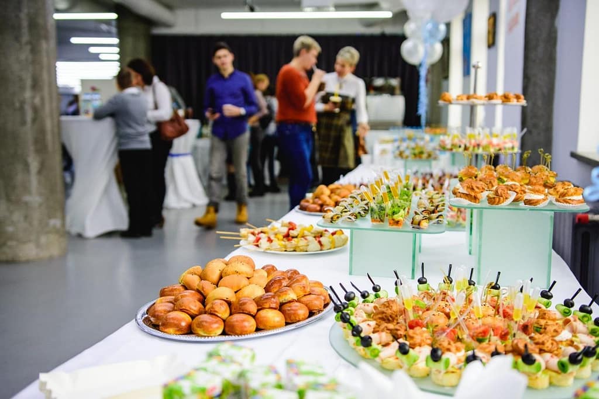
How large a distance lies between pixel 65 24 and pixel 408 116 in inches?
268

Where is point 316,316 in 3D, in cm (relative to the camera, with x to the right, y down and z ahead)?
(3, 24, 124)

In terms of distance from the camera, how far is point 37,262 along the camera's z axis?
402 centimetres

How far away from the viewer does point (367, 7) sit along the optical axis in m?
10.4

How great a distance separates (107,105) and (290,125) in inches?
63.5

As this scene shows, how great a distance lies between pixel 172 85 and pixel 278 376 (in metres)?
11.9

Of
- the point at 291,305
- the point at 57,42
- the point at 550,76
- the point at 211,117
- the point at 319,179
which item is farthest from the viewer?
the point at 57,42

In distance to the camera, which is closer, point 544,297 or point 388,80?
point 544,297

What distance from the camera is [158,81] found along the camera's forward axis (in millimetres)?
5059

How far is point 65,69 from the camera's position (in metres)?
13.7

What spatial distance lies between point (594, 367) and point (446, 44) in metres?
10.7

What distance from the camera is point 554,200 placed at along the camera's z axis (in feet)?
5.40

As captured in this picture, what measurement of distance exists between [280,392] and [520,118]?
4.33 meters

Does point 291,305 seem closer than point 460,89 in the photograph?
Yes

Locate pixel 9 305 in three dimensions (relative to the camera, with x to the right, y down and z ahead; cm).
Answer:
(-150, 55, 314)

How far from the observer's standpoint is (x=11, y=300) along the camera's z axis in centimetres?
322

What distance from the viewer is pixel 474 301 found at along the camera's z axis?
1.14 meters

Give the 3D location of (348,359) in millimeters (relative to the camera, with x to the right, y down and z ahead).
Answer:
(84, 273, 1031)

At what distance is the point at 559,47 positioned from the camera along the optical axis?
151 inches

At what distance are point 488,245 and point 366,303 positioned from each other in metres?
0.56

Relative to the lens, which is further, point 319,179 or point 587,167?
point 319,179

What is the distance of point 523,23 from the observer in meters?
4.47

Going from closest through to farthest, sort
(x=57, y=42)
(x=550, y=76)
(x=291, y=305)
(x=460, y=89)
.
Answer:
(x=291, y=305)
(x=550, y=76)
(x=460, y=89)
(x=57, y=42)
